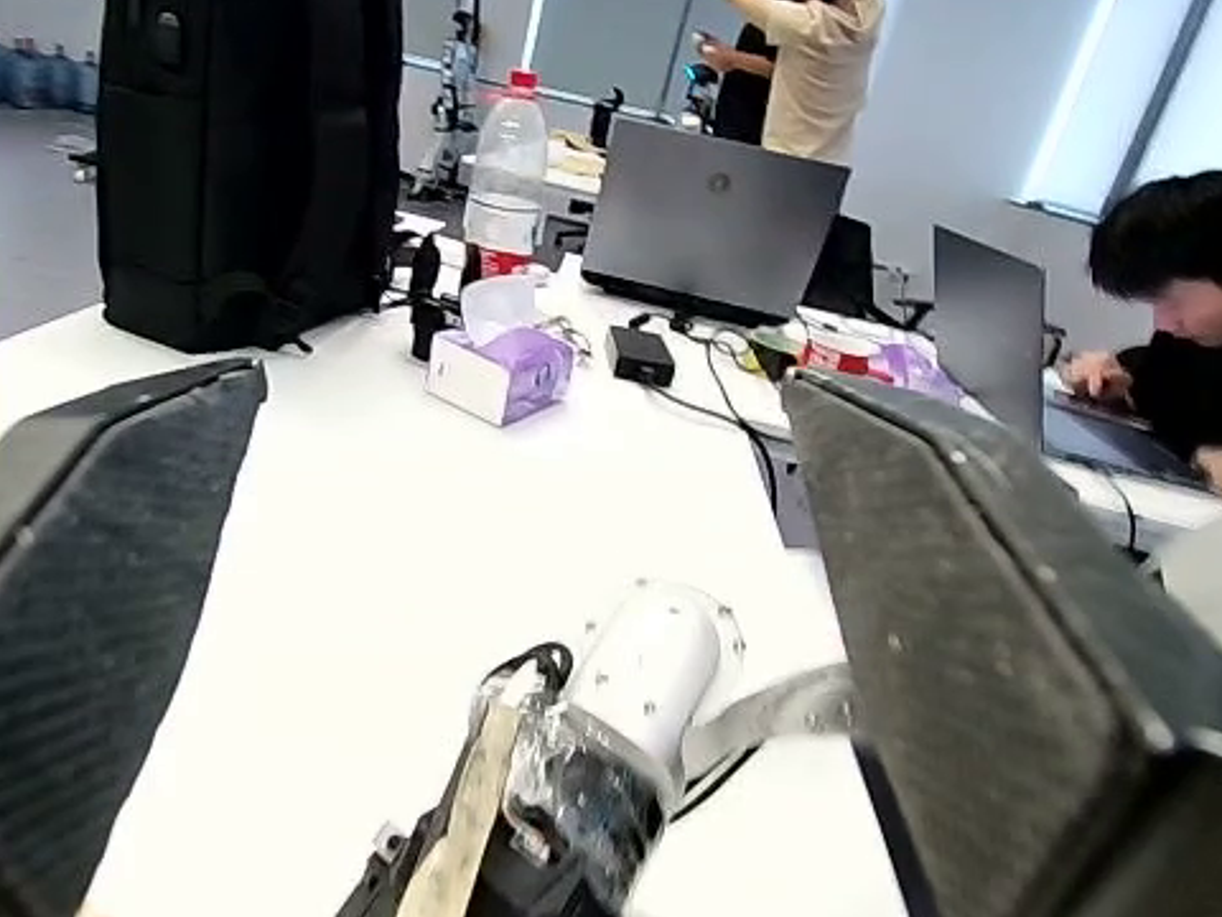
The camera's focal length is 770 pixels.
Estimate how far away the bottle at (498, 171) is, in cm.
81.5
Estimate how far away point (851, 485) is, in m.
0.078
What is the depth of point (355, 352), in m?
0.754
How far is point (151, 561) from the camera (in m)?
0.072
